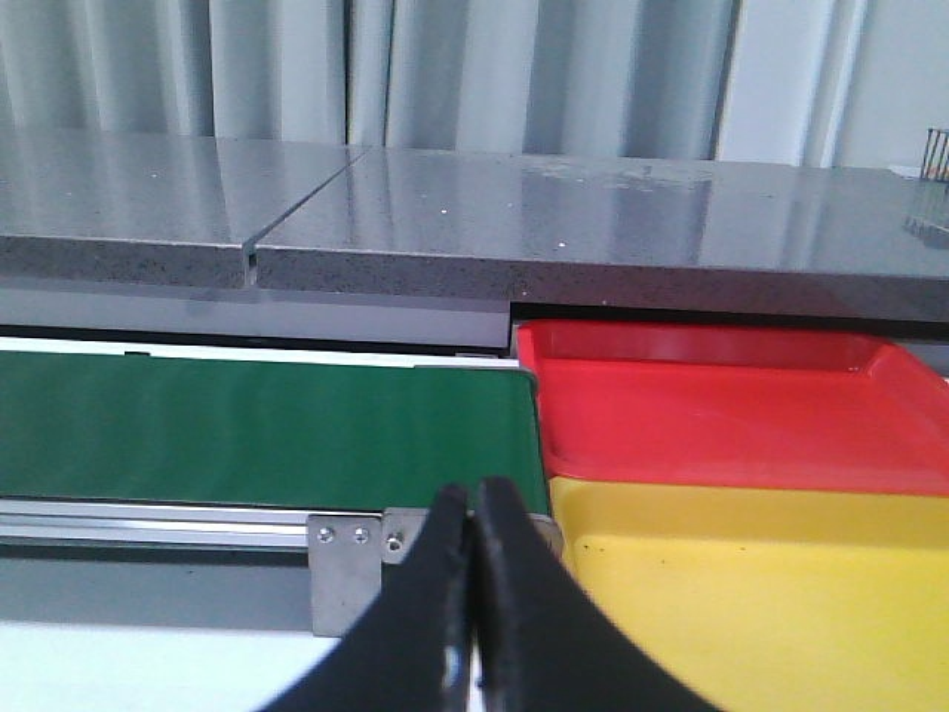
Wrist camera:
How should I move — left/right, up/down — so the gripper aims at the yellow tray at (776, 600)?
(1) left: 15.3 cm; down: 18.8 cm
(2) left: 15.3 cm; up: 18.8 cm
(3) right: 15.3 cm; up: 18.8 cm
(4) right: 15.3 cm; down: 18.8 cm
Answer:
(4)
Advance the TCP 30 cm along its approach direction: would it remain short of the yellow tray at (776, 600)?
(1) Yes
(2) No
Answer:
(2)
